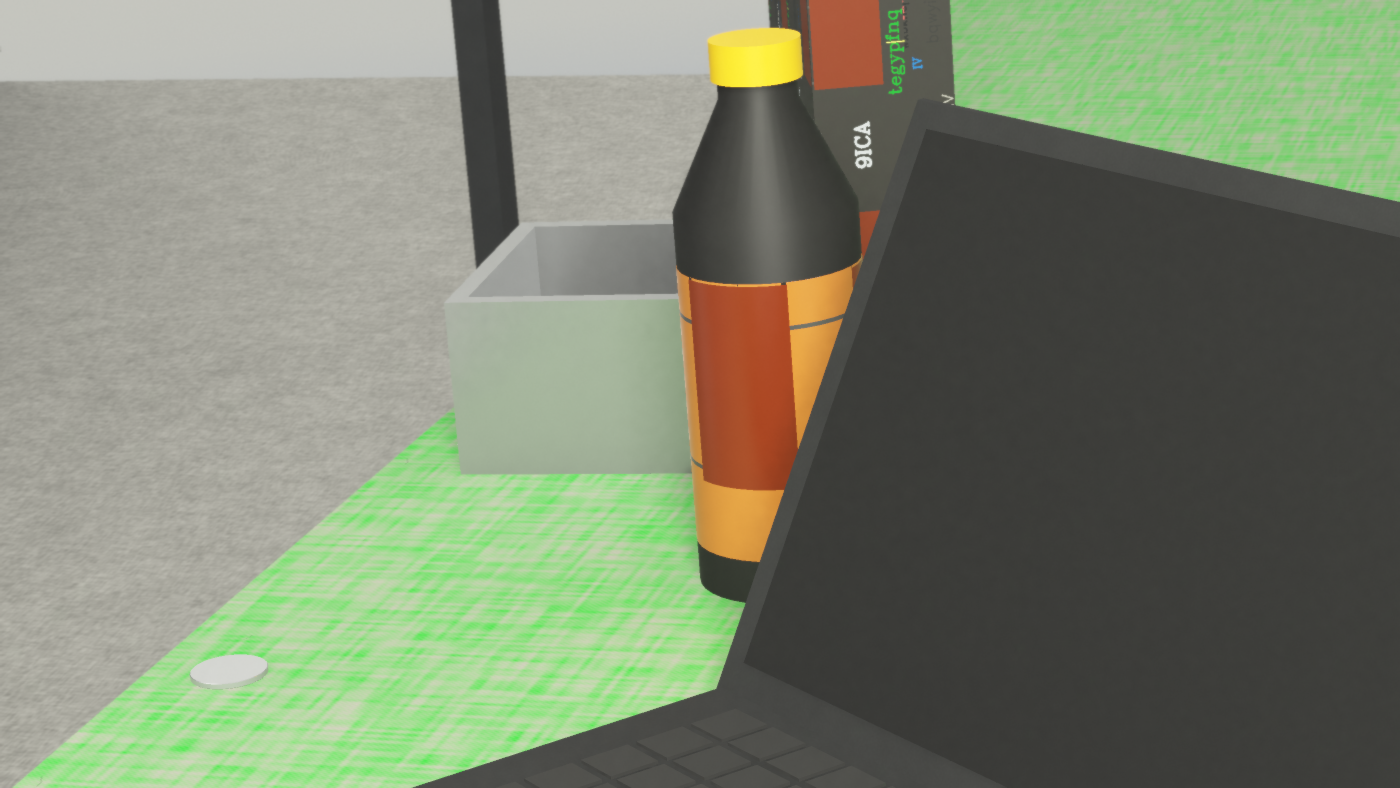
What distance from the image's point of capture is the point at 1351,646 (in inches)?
32.12

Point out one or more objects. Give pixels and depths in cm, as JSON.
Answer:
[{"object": "bottle", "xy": [756, 293], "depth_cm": 106.7}]

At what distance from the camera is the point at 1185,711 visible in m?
0.853

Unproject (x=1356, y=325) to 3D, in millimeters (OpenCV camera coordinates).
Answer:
(165, -17, 841)

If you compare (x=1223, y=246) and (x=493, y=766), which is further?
(x=493, y=766)

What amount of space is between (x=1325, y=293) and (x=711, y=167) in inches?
10.73

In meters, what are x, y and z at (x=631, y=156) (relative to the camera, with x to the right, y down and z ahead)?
(-0.111, -0.384, 5.392)

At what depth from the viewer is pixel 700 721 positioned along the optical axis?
0.975 meters

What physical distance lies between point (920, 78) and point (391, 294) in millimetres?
3370

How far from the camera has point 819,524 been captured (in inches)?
38.76

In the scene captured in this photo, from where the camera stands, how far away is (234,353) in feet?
14.578

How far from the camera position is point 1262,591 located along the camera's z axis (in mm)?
843

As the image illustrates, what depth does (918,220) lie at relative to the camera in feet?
3.231

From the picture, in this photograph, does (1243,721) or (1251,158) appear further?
(1251,158)

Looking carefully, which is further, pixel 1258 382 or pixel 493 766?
pixel 493 766

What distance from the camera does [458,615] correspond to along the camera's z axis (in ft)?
3.642

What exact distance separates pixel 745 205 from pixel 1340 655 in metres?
0.309

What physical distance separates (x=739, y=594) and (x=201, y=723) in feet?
0.604
